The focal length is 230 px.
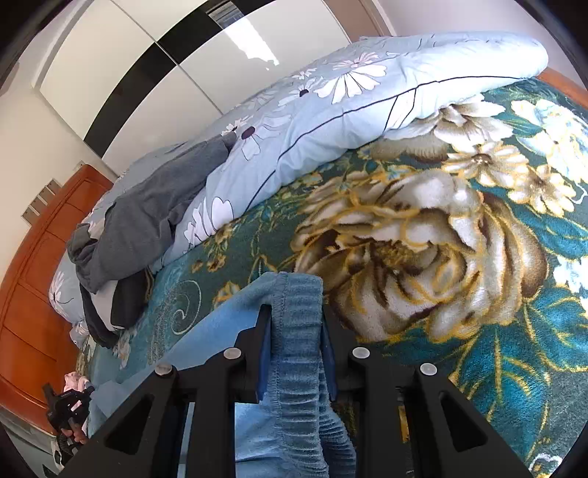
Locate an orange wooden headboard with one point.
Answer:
[37,276]

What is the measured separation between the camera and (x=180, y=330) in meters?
0.26

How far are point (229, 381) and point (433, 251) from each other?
5.97 inches

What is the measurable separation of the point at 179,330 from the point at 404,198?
0.31 meters

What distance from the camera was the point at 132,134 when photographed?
120.2 cm

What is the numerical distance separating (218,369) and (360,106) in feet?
0.95

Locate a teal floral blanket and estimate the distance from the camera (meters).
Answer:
[478, 257], 0.119 meters

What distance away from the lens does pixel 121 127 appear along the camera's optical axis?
1.13 meters

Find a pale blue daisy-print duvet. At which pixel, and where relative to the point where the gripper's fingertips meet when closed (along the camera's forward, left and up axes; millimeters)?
(349, 110), offset (100, -66, 210)

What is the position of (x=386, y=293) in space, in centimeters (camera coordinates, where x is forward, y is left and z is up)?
(14.7, -6.4, -2.8)

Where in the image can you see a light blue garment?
[220, 338]

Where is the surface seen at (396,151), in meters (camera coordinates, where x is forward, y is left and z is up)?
(0.220, -0.117, 0.116)

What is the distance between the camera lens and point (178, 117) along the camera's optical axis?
1212 millimetres

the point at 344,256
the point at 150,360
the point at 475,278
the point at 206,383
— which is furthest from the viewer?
the point at 150,360

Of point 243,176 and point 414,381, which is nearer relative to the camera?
point 414,381

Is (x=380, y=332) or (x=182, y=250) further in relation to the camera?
(x=182, y=250)

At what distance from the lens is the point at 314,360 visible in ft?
0.33

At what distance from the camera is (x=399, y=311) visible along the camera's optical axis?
0.14m

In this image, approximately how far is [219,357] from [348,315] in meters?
0.11

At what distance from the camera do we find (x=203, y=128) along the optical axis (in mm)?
1318

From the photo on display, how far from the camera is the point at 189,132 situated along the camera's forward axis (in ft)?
4.32
